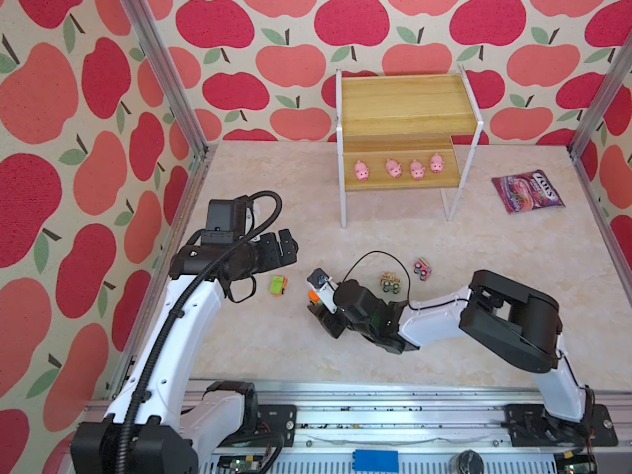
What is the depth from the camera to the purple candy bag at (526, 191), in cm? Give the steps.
Opposite edges: (497, 195), (554, 187)
Physical size ≈ 15.8 cm
Apparent size = √((554 − 497)² + (195 − 187)²) = 58 px
Focal length ≈ 390 px
Distance = focal length × physical size ÷ apparent size = 390 × 15.8 ÷ 58 = 106.2 cm
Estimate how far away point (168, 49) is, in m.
1.01
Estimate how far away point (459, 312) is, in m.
0.55
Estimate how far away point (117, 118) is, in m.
0.86
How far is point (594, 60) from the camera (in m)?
1.04
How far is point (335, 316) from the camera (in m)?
0.81
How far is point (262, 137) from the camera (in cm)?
125.4
